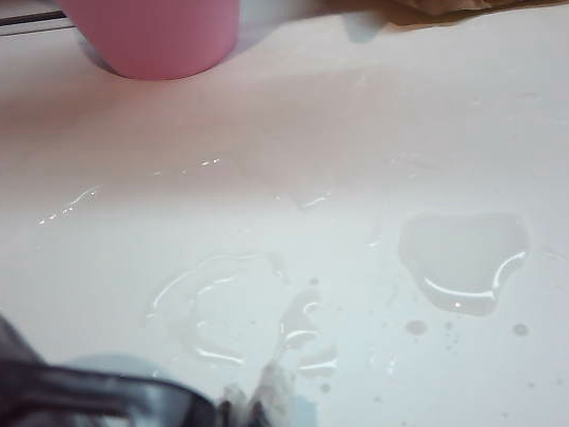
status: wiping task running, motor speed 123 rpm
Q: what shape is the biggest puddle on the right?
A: an irregular rounded blob
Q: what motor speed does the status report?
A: 123 rpm
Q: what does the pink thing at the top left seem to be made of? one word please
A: plastic
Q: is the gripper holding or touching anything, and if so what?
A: it seems to be touching something pale, blurry and crumpled near its tip.
Q: How far away does the point at (527, 361) sit from the point where this was shot?
A: That's 13.2 centimetres.
